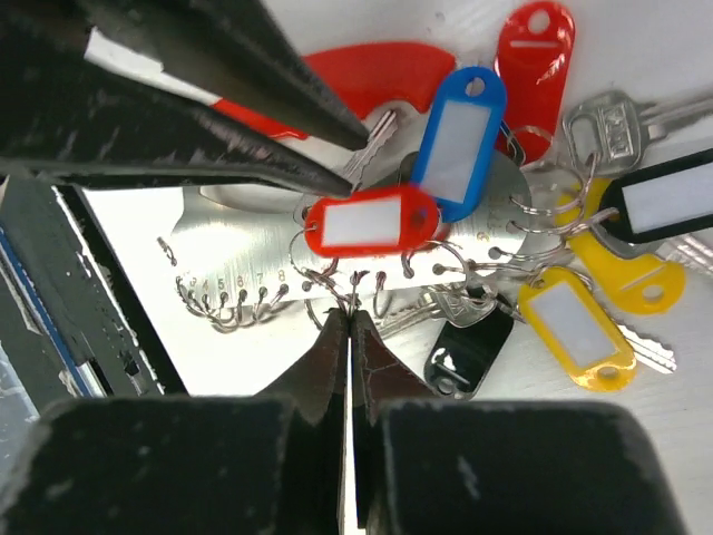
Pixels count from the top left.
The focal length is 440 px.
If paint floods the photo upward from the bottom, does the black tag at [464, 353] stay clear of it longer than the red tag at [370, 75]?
No.
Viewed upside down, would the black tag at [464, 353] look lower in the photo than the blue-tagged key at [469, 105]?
No.
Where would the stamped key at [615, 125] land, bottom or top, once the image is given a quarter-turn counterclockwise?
Top.
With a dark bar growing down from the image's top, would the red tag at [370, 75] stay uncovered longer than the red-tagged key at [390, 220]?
No.
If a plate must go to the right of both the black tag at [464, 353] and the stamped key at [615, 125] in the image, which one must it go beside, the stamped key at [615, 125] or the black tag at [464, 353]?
The stamped key.
